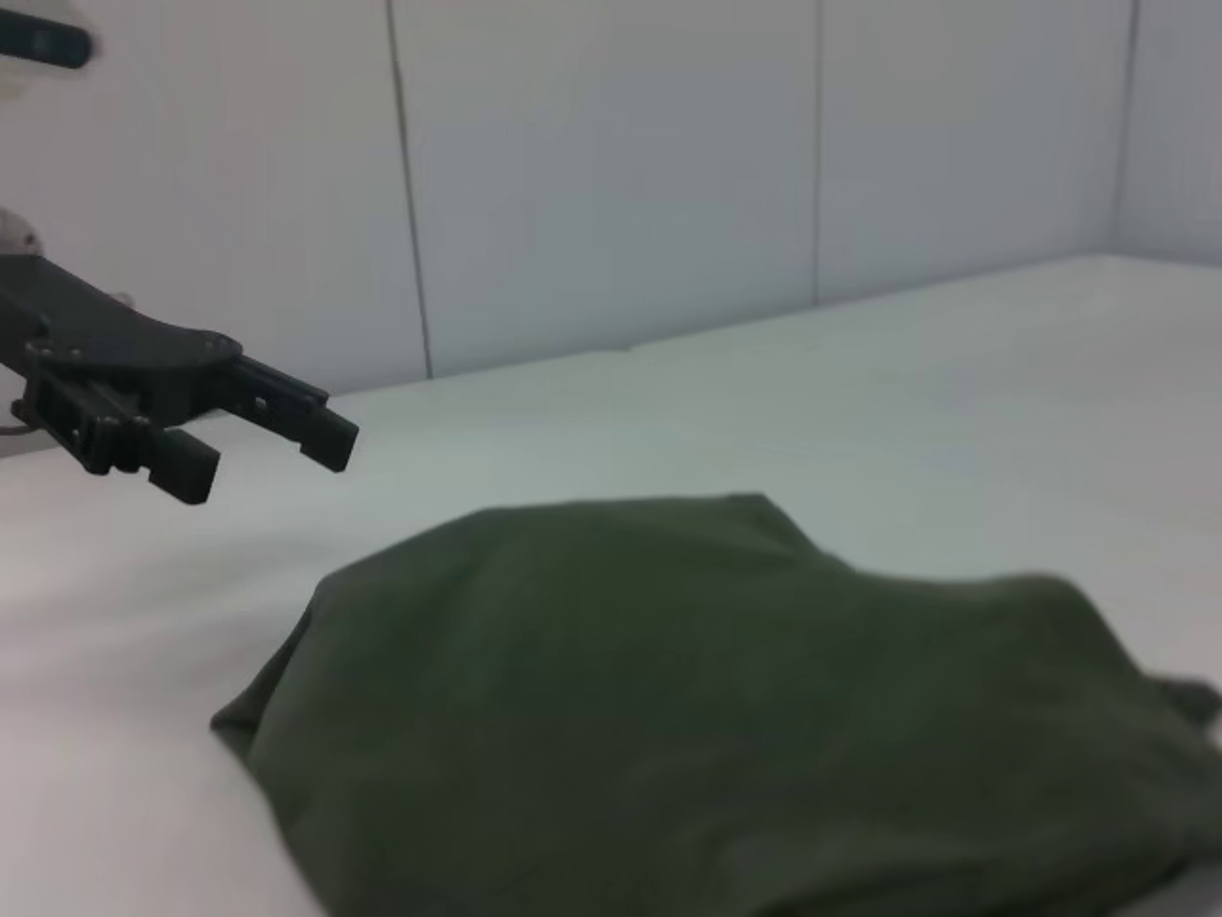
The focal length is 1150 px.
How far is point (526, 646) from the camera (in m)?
0.369
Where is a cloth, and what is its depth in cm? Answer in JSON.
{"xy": [642, 707], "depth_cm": 34.7}
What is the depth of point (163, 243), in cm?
78.6
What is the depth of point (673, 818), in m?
0.317
